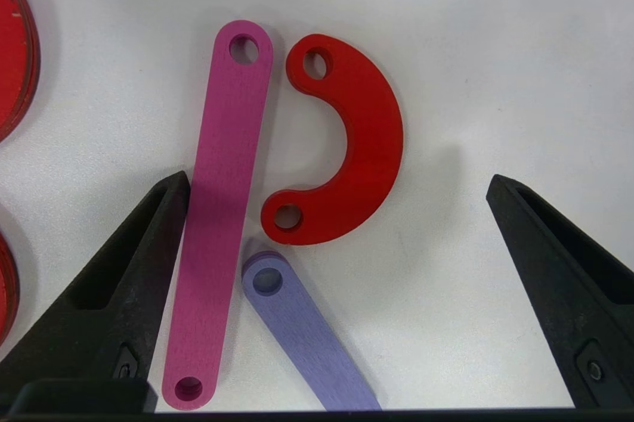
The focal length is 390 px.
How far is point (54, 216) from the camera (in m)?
0.119
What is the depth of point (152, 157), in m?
0.123
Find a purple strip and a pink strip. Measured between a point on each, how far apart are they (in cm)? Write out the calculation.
Purple strip: at (307, 342), depth ≈ 14.0 cm
Pink strip: at (220, 213), depth ≈ 12.5 cm
Difference in the image plane ≈ 5.5 cm
Depth difference = 14.0 - 12.5 = 1.5 cm
Total distance = sqrt(difference in the image plane^2 + depth difference^2) = sqrt(5.5^2 + 1.5^2) = 5.7 cm
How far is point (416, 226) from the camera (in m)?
0.149
